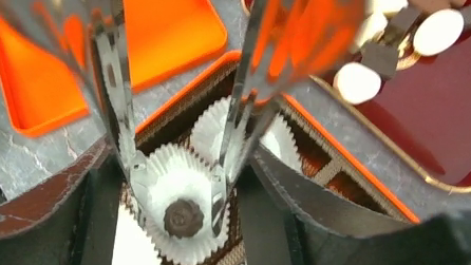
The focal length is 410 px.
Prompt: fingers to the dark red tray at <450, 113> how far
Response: Estimated at 10.9 inches.

